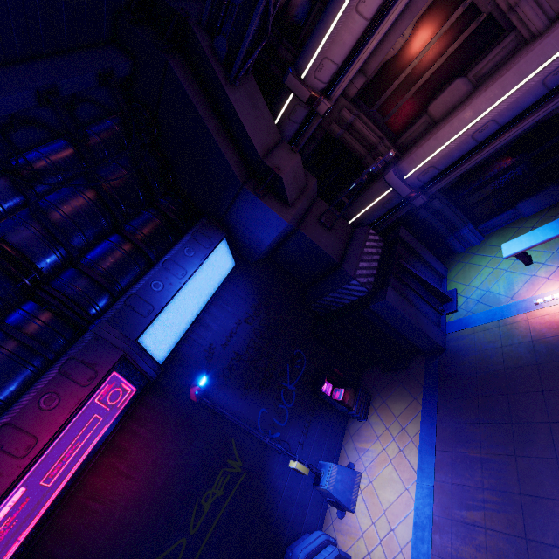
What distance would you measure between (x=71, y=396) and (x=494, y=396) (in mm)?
9986

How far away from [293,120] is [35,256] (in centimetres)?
863

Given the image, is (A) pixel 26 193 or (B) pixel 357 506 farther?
(B) pixel 357 506

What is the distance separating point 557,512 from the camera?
16.4 ft

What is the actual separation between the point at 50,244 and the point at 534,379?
38.3ft

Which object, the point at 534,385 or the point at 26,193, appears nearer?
the point at 26,193

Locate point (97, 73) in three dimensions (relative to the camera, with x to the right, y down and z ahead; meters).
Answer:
(-4.12, -4.65, 6.32)

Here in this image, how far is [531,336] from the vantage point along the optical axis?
7227 mm

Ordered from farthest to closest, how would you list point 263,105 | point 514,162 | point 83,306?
point 514,162, point 263,105, point 83,306

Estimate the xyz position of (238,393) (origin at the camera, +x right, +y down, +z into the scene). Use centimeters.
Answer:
(-131, 367, 901)

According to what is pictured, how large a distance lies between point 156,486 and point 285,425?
4.03 metres

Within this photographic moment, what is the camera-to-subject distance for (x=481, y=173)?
9.82 m

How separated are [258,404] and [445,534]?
5.49 m

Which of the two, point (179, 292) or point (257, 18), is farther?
point (179, 292)

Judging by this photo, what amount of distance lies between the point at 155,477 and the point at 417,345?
8646mm

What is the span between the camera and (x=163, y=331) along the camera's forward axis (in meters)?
8.06

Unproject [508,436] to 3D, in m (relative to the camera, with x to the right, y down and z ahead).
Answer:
(5.15, 3.52, 6.28)

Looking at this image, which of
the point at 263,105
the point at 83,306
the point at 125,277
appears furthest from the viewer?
the point at 263,105

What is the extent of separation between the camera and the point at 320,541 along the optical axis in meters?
7.30

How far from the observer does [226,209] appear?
9.33 meters

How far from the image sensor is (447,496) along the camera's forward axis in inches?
256

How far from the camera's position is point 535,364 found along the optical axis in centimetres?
674

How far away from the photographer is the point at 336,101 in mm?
9594
